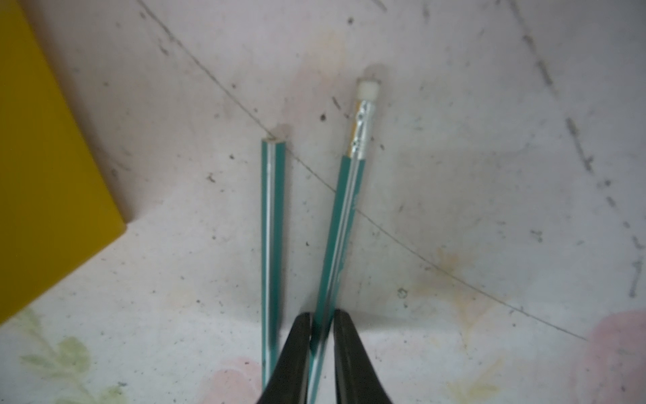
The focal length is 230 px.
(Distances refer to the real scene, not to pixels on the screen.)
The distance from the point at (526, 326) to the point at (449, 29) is 0.114 metres.
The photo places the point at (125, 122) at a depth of 0.069 metres.
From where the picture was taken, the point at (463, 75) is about 0.064 metres away.
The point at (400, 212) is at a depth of 0.079 metres.
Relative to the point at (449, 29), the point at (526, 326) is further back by 0.037 metres.
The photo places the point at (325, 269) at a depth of 0.085 metres.
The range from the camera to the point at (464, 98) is 0.066 metres.
